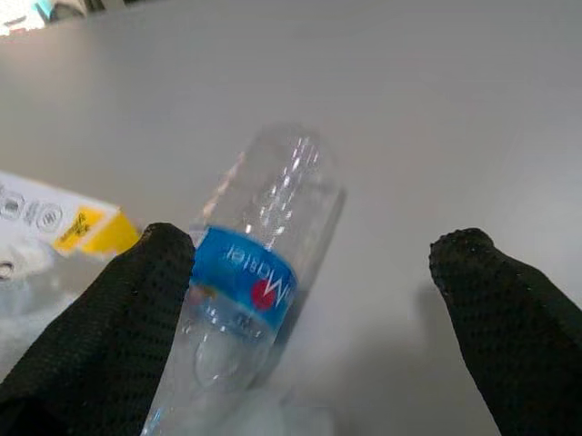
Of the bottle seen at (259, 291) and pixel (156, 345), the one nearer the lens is pixel (156, 345).
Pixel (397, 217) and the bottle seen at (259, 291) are 8 cm apart.
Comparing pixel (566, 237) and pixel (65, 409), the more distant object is pixel (566, 237).
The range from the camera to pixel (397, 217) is 17 cm.
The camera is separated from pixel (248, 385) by 13 cm.
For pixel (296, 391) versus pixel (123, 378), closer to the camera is pixel (123, 378).
